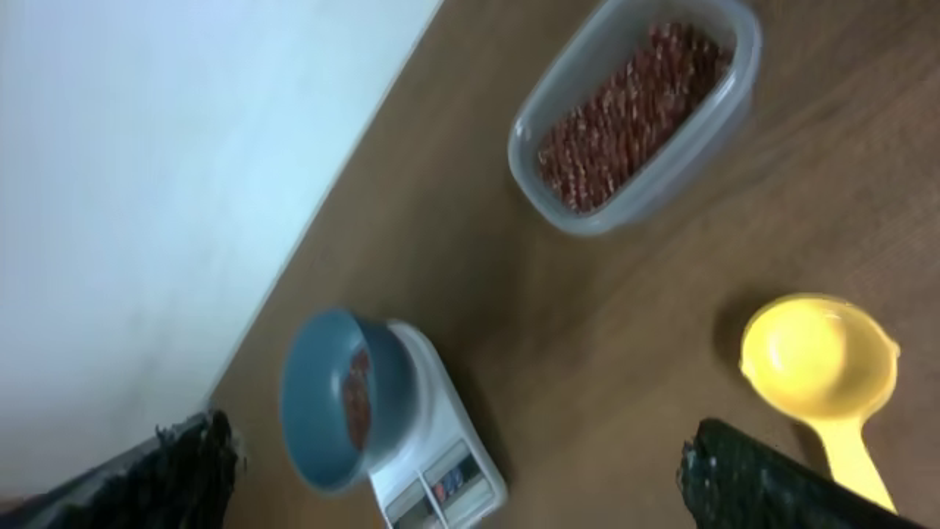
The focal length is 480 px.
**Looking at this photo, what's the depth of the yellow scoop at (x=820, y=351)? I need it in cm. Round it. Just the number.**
26

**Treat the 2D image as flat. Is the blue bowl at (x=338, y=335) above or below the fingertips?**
Above

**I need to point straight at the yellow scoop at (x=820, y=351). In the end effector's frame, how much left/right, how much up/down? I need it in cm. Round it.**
right: 19 and down: 8

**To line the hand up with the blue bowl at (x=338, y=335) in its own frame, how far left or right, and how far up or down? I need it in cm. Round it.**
left: 14 and down: 21

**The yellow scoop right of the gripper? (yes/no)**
Yes

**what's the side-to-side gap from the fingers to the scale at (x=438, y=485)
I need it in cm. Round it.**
left: 3

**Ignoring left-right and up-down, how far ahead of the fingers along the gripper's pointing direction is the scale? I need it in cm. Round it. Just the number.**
24

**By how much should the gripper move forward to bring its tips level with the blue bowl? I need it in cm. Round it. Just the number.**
35

